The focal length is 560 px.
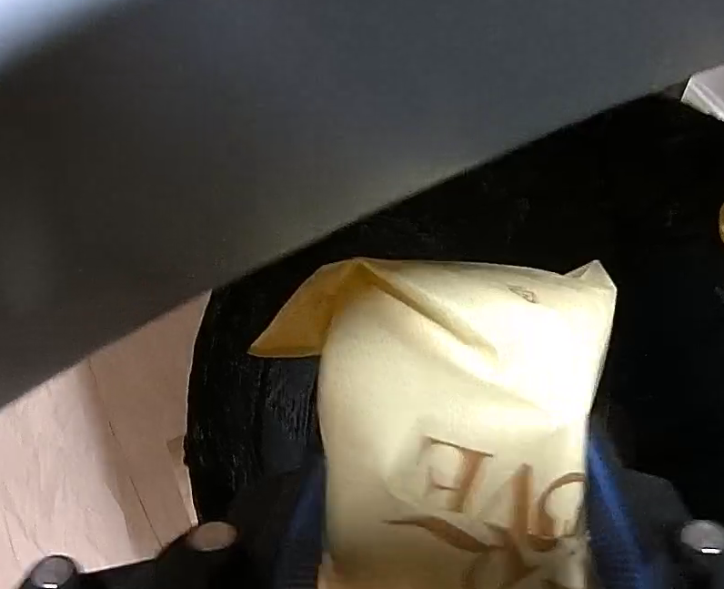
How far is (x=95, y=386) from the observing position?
79.6 centimetres

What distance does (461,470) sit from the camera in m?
0.08

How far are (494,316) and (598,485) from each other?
1.26 inches

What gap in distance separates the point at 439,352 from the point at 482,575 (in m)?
0.03

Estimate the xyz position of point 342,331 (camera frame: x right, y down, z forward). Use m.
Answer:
(-0.003, 0.006, 0.086)

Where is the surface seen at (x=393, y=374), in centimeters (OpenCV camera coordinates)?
(0.5, 1.2, 8.3)

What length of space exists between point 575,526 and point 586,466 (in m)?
0.01

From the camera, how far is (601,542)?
0.231 feet

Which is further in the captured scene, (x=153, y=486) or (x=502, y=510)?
(x=153, y=486)

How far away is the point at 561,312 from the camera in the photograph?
9.2cm

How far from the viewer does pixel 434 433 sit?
7.8 centimetres

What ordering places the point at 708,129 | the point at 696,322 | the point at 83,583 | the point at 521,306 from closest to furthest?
the point at 83,583, the point at 521,306, the point at 708,129, the point at 696,322

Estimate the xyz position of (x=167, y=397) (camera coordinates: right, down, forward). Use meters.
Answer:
(-0.286, 0.146, 0.772)

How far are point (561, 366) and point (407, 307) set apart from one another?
1.06 inches

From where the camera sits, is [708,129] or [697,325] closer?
[708,129]

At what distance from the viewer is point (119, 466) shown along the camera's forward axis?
0.74m

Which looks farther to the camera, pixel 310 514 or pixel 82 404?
pixel 82 404

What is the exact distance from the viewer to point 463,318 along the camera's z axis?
0.278ft

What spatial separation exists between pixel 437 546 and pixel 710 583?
0.125 feet

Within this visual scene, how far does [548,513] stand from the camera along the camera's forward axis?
0.247 feet

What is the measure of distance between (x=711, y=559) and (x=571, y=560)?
0.071ft

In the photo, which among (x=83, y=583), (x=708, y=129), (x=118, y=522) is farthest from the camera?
(x=118, y=522)

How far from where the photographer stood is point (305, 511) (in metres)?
0.08
